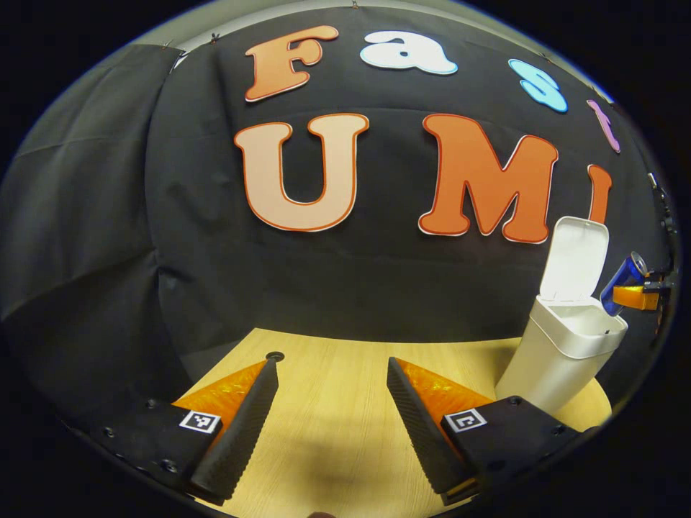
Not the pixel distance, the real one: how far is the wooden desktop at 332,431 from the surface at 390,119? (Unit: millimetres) approx. 706mm
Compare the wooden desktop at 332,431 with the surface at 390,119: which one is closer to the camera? the wooden desktop at 332,431
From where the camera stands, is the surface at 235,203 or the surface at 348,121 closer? the surface at 348,121
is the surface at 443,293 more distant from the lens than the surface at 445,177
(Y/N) Y
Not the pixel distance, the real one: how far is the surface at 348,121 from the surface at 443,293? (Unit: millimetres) approx. 487mm
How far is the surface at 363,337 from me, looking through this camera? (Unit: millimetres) approx. 577mm
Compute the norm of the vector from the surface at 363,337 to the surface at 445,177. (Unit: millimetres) approx. 483mm
